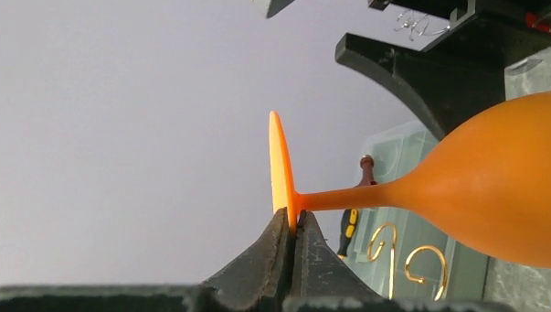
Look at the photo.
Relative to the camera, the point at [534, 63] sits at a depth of 0.711 m.
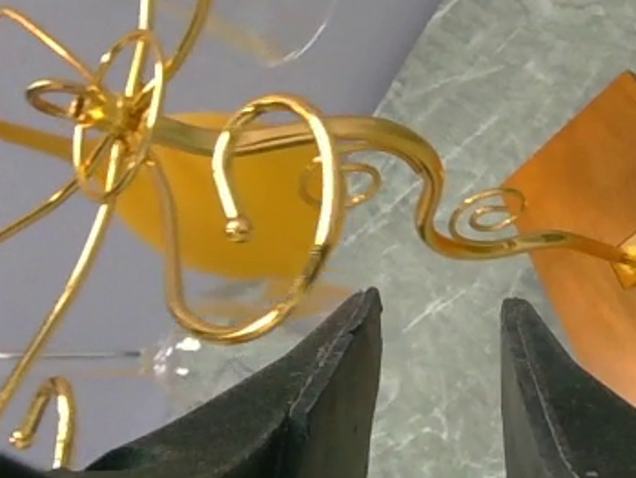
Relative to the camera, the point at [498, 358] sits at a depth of 0.528 m.
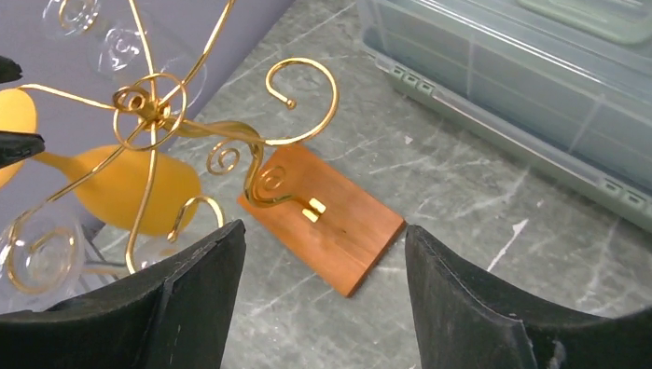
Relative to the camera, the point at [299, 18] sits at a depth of 0.676 m.
